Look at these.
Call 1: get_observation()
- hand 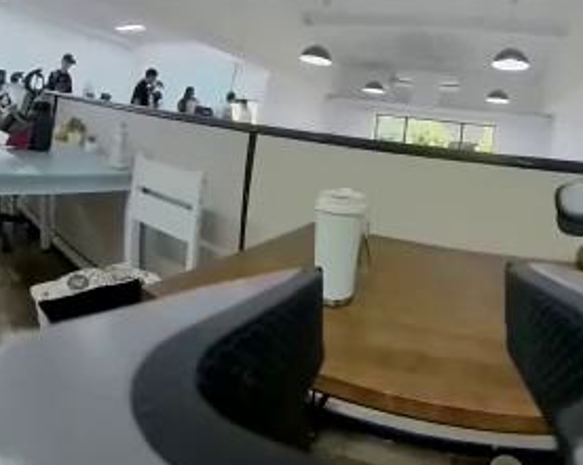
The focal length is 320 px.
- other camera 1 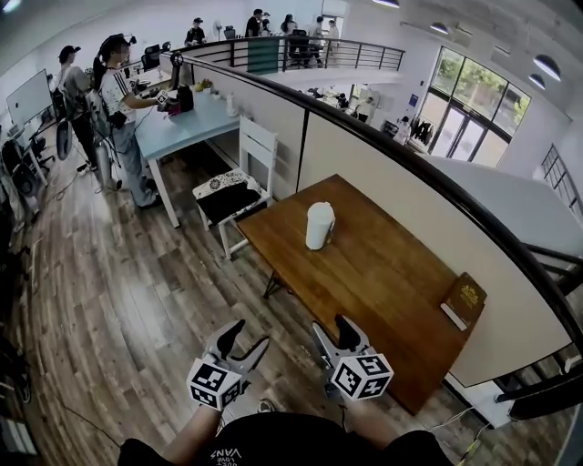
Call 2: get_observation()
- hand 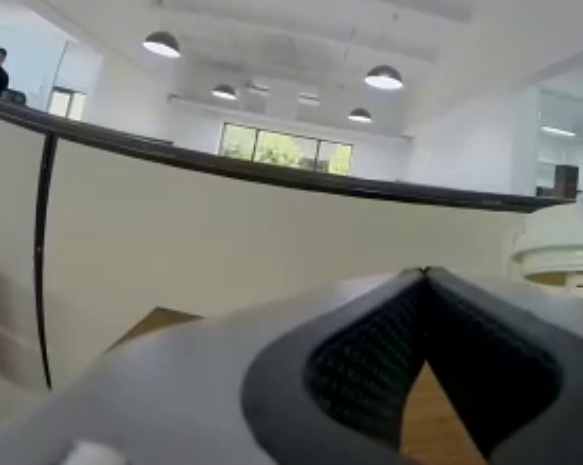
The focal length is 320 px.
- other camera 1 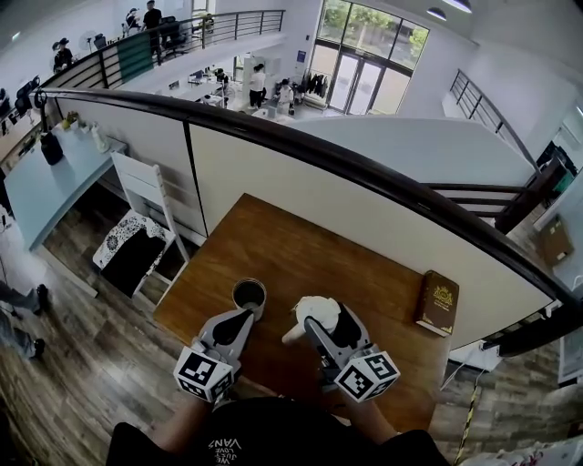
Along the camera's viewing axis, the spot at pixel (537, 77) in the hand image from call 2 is 2.26 m out.
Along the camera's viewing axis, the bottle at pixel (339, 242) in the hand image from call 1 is 0.55 m out.
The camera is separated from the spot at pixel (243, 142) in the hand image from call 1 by 1.18 m.
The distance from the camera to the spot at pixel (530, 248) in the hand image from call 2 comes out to 0.14 m.
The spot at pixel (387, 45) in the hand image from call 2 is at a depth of 4.62 m.
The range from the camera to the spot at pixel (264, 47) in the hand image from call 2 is 5.44 m.
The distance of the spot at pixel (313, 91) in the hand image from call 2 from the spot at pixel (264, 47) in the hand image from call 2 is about 1.24 m.
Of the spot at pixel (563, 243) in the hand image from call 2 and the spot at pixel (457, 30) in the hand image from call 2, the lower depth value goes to the spot at pixel (563, 243) in the hand image from call 2.
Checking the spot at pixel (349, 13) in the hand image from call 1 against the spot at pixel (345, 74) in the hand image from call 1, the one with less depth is the spot at pixel (349, 13) in the hand image from call 1.
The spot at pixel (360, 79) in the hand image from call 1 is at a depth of 6.21 m.
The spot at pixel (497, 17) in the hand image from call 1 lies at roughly 3.52 m from the camera.
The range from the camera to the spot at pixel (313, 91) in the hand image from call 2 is 5.67 m.
